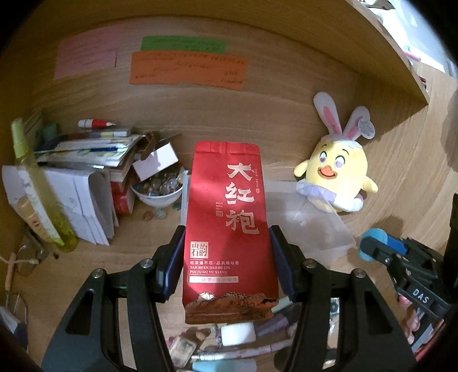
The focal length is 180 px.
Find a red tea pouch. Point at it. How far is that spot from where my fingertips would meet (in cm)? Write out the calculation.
Where the fingertips would meet: pixel (228, 230), depth ~ 13.1 cm
Red tea pouch: pixel (229, 282), depth ~ 8.5 cm
Ahead = object depth - fingertip depth = 8.5 - 13.1 = -4.6 cm
Right of the fingertips ~ 0.1 cm
Down from the fingertips ~ 1.8 cm
Straight-line distance = sqrt(ahead**2 + right**2 + down**2) = sqrt((-4.6)**2 + 0.1**2 + 1.8**2) = 4.9 cm
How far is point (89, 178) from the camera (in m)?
0.159
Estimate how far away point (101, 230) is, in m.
0.199
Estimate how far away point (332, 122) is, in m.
0.339
